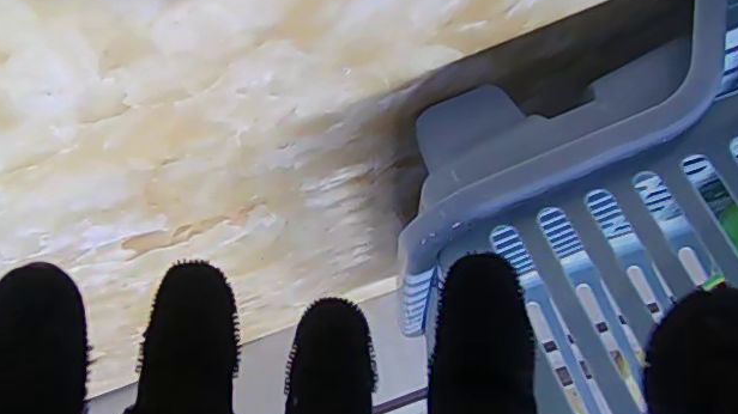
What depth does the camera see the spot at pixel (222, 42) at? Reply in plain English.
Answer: Close to 231 mm.
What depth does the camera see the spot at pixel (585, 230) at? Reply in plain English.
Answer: Close to 268 mm.
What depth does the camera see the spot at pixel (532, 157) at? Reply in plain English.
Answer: Close to 283 mm.
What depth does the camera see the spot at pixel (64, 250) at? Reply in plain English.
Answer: Close to 322 mm.
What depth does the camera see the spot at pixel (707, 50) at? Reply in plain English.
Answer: Close to 275 mm.
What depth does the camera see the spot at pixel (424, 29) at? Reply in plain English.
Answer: Close to 266 mm.
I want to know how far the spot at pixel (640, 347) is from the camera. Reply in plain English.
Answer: Depth: 245 mm.
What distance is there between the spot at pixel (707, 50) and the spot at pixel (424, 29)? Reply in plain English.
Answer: It comes to 112 mm.
